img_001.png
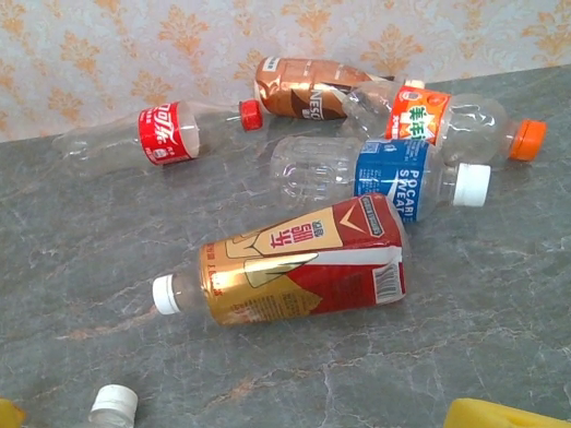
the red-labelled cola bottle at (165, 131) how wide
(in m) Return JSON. {"estimate_m": 0.059}
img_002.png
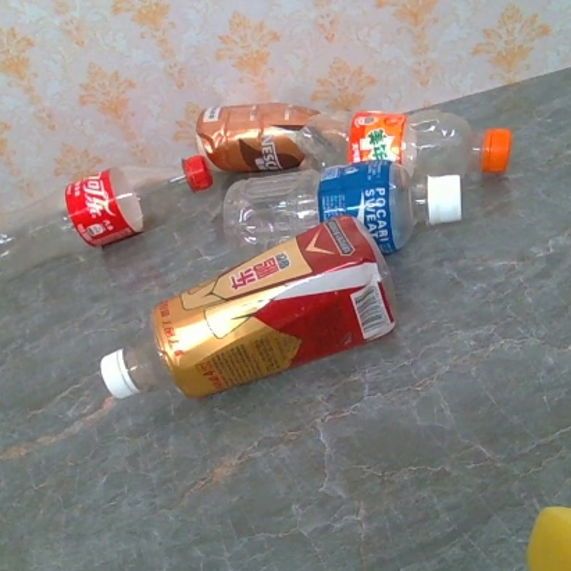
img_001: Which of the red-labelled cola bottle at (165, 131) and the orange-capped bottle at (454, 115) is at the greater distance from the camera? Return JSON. {"estimate": "red-labelled cola bottle"}
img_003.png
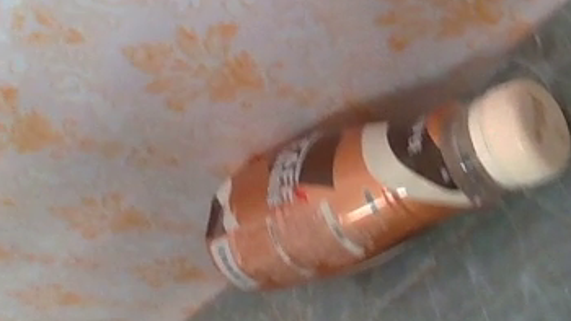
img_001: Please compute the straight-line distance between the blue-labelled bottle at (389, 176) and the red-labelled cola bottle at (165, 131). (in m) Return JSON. {"estimate_m": 0.239}
